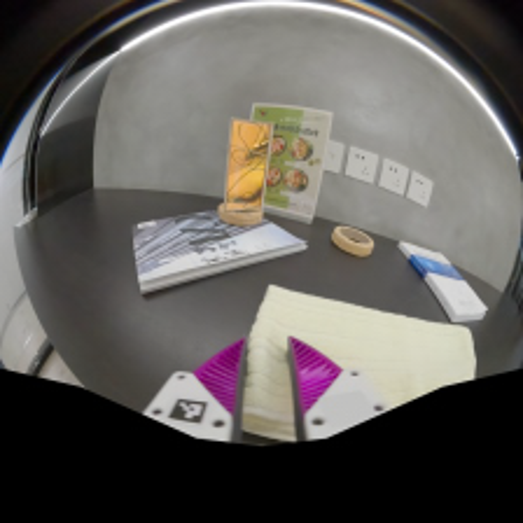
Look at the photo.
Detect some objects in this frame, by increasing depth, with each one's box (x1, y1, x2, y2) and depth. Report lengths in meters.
magazine: [133, 210, 306, 294]; 0.320 m
masking tape roll: [332, 226, 374, 257]; 0.402 m
green and white menu sign: [252, 103, 332, 222]; 0.437 m
white wall socket: [406, 173, 434, 208]; 0.438 m
white wall socket: [378, 159, 409, 196]; 0.456 m
white wall socket: [346, 147, 378, 184]; 0.470 m
white wall socket: [322, 140, 346, 173]; 0.475 m

